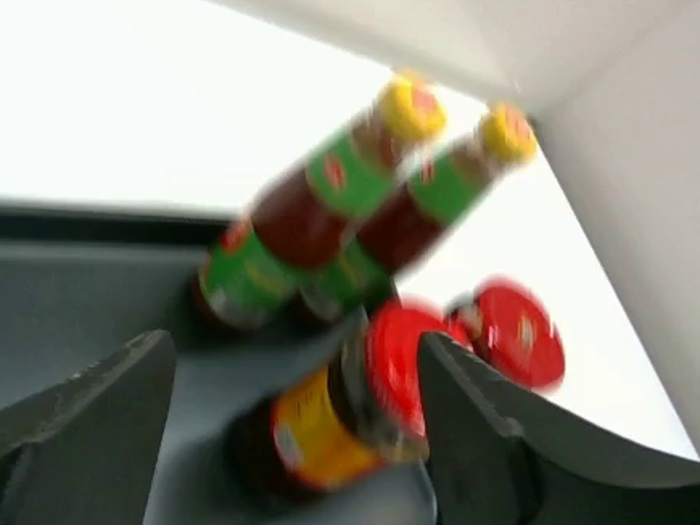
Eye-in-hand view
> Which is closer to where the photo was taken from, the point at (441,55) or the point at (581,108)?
The point at (441,55), I think.
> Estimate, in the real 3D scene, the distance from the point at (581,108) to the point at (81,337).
Estimated: 76.2 centimeters.
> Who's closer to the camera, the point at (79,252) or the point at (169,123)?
The point at (79,252) is nearer.
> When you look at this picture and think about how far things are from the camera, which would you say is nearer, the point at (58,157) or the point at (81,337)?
The point at (81,337), I think.
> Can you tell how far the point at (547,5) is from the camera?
It's roughly 72.8 centimeters from the lens.
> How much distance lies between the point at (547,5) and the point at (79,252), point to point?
Estimated: 60.5 centimeters.
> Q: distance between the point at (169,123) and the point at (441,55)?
Looks like 41.2 centimeters.
